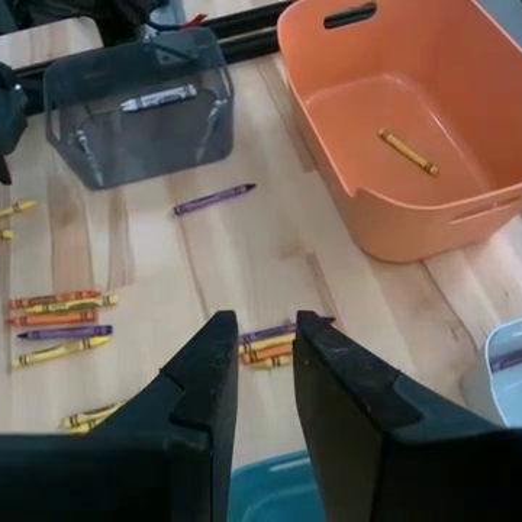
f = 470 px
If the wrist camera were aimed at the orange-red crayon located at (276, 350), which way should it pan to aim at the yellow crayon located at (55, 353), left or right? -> left
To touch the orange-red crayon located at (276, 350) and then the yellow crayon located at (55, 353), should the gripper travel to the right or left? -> left
